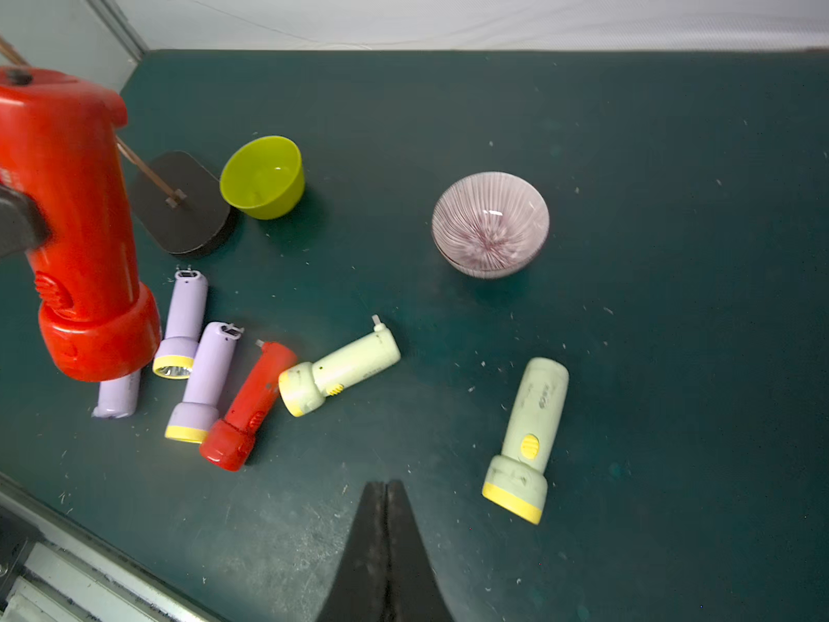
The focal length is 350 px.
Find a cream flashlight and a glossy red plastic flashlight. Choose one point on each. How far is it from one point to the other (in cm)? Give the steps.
Cream flashlight: pixel (313, 381), depth ≈ 34.4 cm
Glossy red plastic flashlight: pixel (47, 117), depth ≈ 11.8 cm
Offset in the image plane ≈ 13.9 cm
Depth offset = 34.4 - 11.8 = 22.6 cm
Straight-line distance = √(offset in the image plane² + depth offset²) = √(13.9² + 22.6²) = 26.5 cm
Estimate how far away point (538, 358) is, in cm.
31.7
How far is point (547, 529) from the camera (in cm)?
28.9
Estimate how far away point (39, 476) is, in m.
0.41
